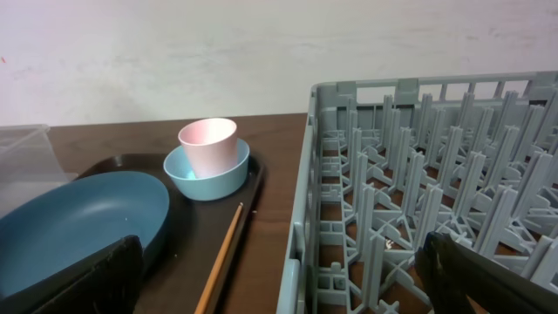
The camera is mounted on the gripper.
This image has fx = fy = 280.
- Would moving right or moving left take the gripper away from the pink cup?
- right
- Would the blue dish at column 109, row 206 be too far for the gripper if its fingertips can move just 64 cm?
- no
- For the blue dish at column 109, row 206, the stationary target, which direction must the light blue bowl at column 212, row 187 be moved horizontally in the image?
- left
- Assuming the blue dish at column 109, row 206 stays put, should the pink cup be carried down or up in the picture to reach it?
- down
- To get the light blue bowl at column 212, row 187 to the pink cup, which way does it have to go in the frame: down or up?
- up
- After the gripper moves 50 cm in its pointing direction, are the fingertips short of the point level with the pink cup?
- no
